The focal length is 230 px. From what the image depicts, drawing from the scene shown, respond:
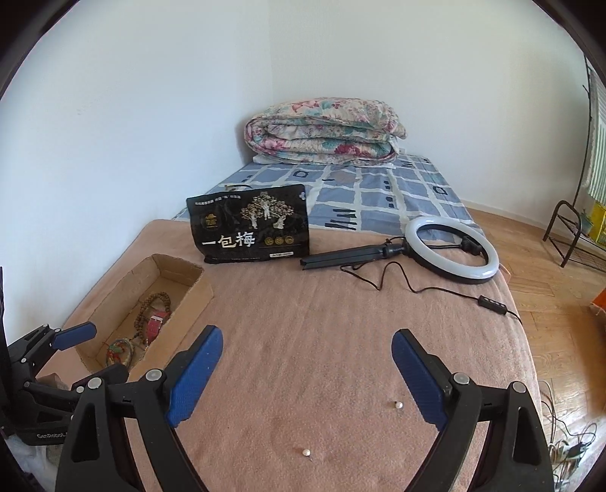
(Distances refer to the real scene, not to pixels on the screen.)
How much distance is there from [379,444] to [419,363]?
0.704ft

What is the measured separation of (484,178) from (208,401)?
1.860 m

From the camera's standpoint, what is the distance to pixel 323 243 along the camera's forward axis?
0.503m

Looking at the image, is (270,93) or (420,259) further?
(270,93)

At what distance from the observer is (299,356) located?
308 mm

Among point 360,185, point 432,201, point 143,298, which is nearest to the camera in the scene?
point 143,298

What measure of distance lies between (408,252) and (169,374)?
18.92 inches

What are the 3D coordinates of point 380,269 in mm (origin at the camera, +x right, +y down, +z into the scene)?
(146, 13, 440)

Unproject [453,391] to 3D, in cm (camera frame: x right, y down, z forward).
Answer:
(5.4, 4.7, 6.2)

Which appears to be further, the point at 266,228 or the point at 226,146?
the point at 226,146

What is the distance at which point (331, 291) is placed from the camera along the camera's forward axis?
1.318 ft

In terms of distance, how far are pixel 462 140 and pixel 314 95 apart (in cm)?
100.6

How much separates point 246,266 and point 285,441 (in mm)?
336

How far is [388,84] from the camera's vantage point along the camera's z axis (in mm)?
1051

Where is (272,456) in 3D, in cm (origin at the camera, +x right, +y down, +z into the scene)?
(-3.8, 22.4, 19.8)

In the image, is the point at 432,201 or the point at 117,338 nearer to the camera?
the point at 117,338

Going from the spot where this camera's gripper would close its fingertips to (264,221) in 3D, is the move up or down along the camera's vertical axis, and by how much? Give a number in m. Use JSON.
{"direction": "up", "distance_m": 0.114}

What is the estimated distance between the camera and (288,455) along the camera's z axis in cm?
20.0

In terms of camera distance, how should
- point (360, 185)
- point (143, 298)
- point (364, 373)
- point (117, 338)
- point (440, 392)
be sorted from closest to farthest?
point (440, 392) → point (364, 373) → point (117, 338) → point (143, 298) → point (360, 185)

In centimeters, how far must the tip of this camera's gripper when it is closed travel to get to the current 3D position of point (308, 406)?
18.6

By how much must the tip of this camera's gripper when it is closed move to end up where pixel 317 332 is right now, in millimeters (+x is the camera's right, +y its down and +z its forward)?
(17, 67, 210)

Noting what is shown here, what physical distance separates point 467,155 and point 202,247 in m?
1.636

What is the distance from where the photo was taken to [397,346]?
0.102 m

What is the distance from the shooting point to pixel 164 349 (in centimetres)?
28.1

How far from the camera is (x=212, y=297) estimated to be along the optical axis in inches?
15.74

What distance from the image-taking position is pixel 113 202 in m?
0.470

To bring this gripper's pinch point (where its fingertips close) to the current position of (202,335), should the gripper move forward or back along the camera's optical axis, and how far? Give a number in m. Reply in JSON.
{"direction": "back", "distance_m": 0.031}
